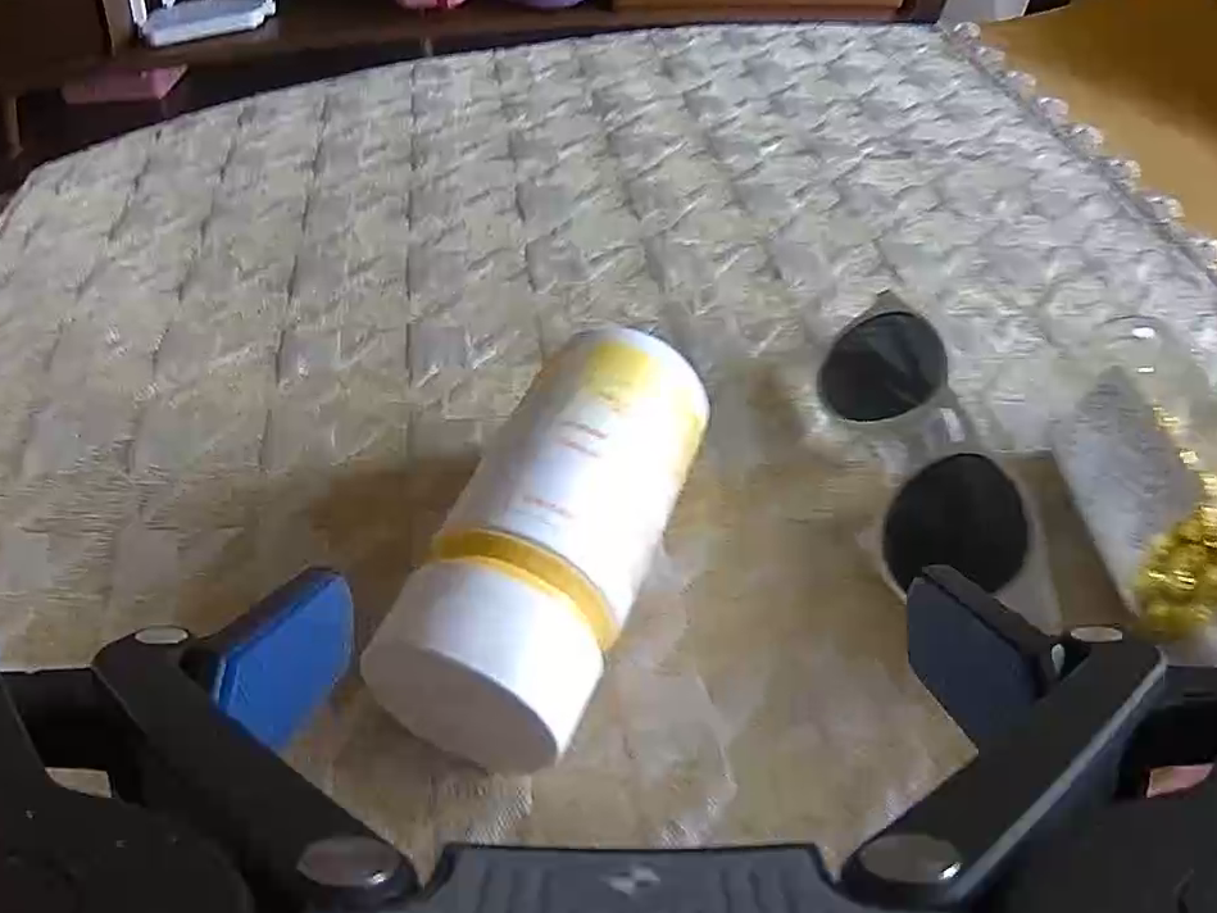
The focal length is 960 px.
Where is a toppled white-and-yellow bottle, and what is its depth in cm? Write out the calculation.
Position in the image: (552, 548)
Endpoints: (458, 497), (639, 588)
Apparent span = √((639 − 458)² + (588 − 497)²) = 203 px
Physical span ≈ 4.4 cm
Distance = focal length × physical span ÷ apparent span = 960 × 4.4 ÷ 203 = 20.8 cm
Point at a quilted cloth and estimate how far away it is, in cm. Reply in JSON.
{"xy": [385, 214], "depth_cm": 37.3}
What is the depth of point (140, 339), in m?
0.31
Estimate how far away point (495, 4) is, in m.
1.49
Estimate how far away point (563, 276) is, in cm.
34.1
